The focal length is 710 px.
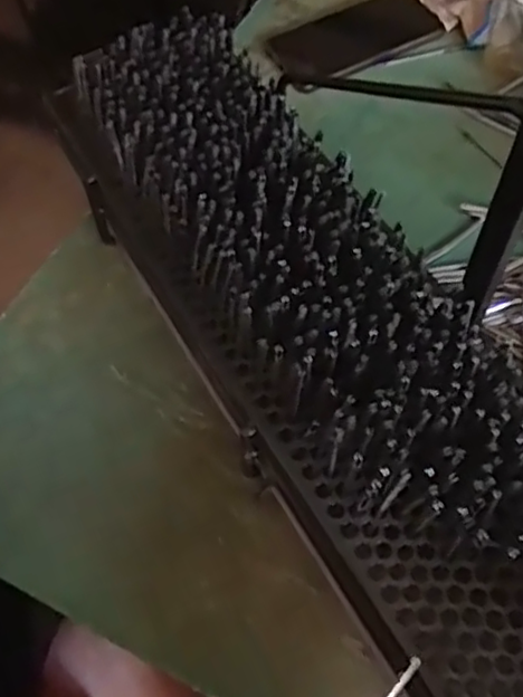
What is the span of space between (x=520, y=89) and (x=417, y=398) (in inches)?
16.31

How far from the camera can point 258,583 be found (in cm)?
43.3

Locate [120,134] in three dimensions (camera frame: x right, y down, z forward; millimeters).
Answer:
(-93, -141, 460)

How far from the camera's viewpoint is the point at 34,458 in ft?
1.582

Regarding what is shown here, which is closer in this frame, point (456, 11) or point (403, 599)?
point (403, 599)

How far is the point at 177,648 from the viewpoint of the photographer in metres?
0.421

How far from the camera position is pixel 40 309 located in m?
0.539

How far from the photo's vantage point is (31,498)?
469mm

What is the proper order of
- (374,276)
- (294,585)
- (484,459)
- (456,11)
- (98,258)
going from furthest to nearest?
(456,11) > (98,258) > (294,585) > (374,276) > (484,459)

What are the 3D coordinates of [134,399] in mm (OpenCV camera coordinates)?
(-87, 35, 496)

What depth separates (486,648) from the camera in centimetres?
33.3

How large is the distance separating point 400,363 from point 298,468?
7.8cm

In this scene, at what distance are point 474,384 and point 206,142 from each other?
22.2 centimetres

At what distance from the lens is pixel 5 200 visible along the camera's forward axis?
1.464 metres

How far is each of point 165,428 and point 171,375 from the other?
0.038 metres

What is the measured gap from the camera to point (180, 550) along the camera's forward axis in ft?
1.448

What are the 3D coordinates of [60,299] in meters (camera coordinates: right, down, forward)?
(-0.152, -0.037, 0.543)

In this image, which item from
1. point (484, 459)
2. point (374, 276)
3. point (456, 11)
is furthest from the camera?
point (456, 11)

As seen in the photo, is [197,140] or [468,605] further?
[197,140]

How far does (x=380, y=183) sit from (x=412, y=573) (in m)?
0.340

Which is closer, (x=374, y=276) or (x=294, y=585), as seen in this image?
(x=374, y=276)

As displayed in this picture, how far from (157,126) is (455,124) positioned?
0.310m

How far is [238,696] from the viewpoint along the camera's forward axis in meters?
0.410
